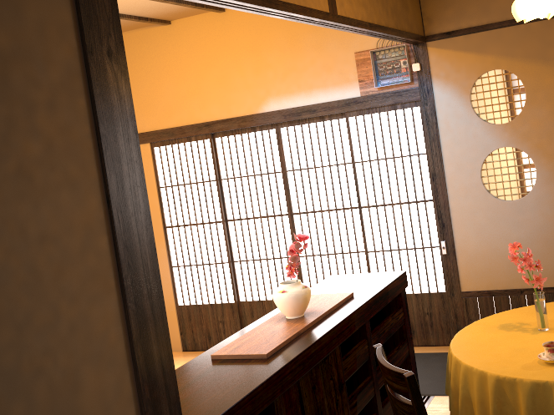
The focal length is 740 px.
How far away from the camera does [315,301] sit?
385cm

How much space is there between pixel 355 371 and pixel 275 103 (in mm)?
3273

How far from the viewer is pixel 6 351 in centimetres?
190

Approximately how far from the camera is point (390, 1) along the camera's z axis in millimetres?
5001

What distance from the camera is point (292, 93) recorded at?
6.29 meters

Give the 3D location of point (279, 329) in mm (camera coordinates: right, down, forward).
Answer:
(14, 553, 3410)

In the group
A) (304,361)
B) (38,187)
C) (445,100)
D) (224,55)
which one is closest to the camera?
(38,187)

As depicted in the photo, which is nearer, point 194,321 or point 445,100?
point 445,100

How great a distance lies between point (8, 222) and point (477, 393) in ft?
7.40

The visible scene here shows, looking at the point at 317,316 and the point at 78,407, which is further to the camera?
the point at 317,316

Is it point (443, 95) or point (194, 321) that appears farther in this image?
point (194, 321)

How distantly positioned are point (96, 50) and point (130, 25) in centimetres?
462

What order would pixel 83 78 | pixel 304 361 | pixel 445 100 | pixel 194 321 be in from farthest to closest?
pixel 194 321, pixel 445 100, pixel 304 361, pixel 83 78

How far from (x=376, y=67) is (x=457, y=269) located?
1.75 metres

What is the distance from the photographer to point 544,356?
3.30m

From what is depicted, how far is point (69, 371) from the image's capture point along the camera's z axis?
208 centimetres

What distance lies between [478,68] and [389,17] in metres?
1.01

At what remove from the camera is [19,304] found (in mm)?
1949

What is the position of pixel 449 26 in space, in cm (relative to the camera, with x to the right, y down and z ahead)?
(133, -140, 560)

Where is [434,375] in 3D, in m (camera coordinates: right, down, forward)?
(1.14, 1.21, 5.36)

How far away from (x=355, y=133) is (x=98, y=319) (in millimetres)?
6169

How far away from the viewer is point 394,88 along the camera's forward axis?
5.87m

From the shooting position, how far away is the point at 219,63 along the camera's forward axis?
6.56 m
